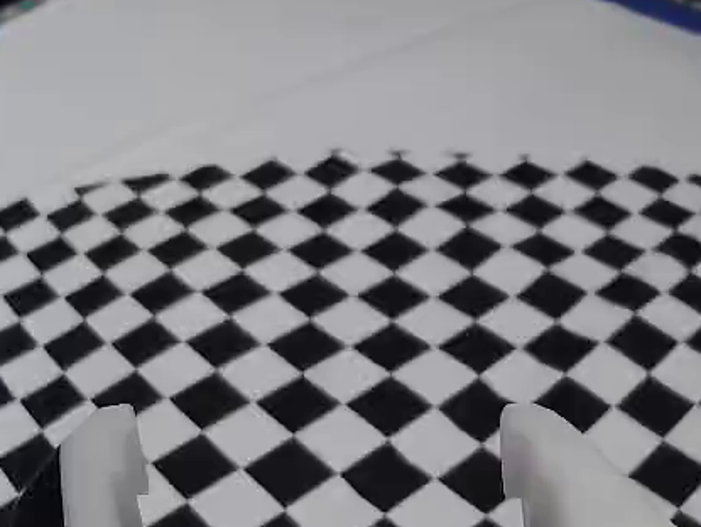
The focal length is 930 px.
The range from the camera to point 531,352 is 31 centimetres.
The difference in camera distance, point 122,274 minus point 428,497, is 9 centimetres.
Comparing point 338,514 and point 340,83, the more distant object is point 340,83.
